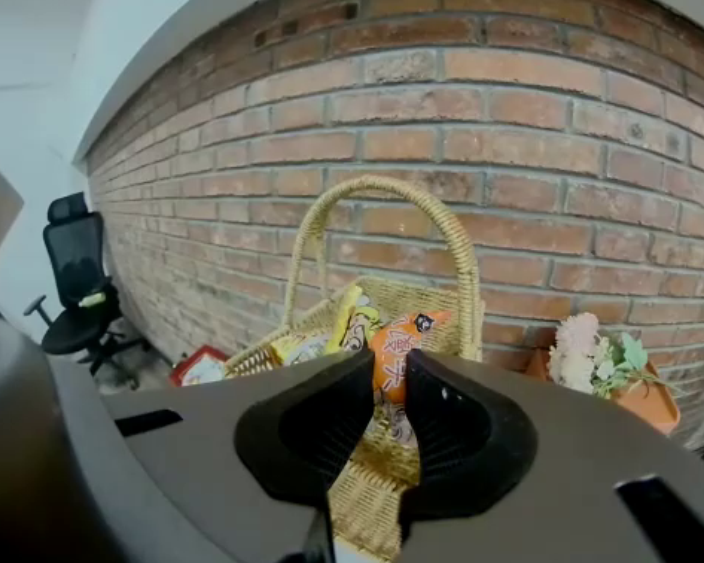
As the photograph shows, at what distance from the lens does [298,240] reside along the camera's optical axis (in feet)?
0.59

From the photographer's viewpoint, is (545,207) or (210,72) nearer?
(545,207)

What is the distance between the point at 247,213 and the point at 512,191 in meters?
0.49

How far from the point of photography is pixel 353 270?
401mm

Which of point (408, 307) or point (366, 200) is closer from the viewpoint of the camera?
point (408, 307)

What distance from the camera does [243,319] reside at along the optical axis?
623mm

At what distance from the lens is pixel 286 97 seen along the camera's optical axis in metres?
0.31

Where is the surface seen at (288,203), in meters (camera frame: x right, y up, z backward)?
(-0.122, 0.141, -0.399)

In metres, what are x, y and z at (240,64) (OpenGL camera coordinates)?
(-0.251, 0.423, -0.317)

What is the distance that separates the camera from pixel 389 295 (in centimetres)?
27.3

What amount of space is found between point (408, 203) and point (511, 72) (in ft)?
0.79

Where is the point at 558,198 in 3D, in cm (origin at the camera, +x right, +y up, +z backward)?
(28.2, 10.4, -21.5)

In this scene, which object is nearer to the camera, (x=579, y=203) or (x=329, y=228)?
(x=579, y=203)

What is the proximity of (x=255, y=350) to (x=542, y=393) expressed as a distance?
0.19m

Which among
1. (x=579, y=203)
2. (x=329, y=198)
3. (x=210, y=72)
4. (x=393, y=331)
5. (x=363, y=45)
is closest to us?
(x=393, y=331)

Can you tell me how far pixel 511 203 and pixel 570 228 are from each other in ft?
0.33

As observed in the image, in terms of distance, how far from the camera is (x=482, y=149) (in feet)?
0.77

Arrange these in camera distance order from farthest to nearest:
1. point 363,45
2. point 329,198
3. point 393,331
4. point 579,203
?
1. point 363,45
2. point 579,203
3. point 329,198
4. point 393,331

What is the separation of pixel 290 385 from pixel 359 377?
1.34 inches

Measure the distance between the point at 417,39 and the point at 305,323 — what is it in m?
0.40

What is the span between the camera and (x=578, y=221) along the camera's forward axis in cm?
21.4

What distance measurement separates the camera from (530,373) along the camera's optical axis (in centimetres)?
30.9

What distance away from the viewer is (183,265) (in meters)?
0.68
